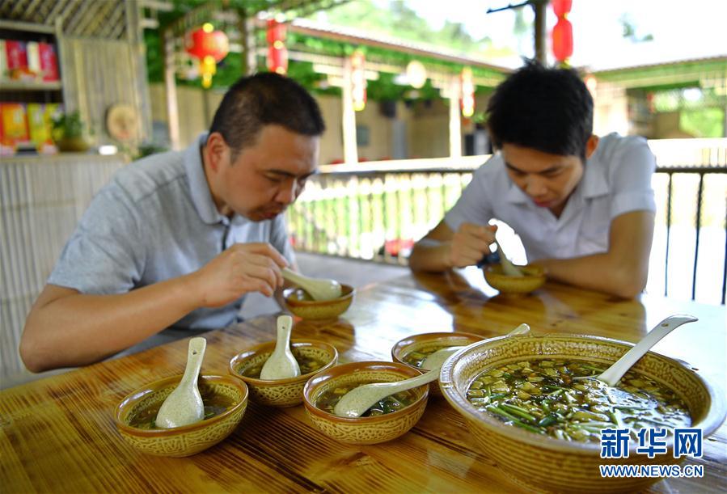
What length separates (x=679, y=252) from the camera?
553 centimetres

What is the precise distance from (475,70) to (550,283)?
433 inches

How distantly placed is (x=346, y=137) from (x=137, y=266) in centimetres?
804

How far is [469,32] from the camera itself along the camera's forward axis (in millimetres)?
15758

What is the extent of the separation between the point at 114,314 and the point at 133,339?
0.27 ft

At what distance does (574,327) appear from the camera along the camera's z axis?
130cm

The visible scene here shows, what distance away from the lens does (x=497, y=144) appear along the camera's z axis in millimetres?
1778

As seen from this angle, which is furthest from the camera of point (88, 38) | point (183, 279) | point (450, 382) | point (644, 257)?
point (88, 38)

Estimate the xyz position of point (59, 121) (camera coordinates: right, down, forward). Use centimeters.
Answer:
(-232, -95, 377)

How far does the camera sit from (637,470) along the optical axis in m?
0.54

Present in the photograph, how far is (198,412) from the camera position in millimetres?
811

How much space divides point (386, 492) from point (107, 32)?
6.33 metres

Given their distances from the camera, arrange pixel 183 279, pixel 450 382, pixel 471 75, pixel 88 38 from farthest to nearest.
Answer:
pixel 471 75, pixel 88 38, pixel 183 279, pixel 450 382

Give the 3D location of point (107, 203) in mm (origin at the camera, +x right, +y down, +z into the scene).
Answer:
(-784, -134, 1515)

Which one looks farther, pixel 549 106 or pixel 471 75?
pixel 471 75

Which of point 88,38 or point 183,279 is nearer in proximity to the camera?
point 183,279

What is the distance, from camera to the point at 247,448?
801 millimetres

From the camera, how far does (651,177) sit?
1765mm

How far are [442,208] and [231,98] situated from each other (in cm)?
408

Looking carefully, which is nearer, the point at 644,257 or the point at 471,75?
the point at 644,257

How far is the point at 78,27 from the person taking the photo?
5.25 metres

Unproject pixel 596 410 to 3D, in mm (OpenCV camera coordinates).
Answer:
(329, 230, 699)

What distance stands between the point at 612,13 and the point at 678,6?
502 cm
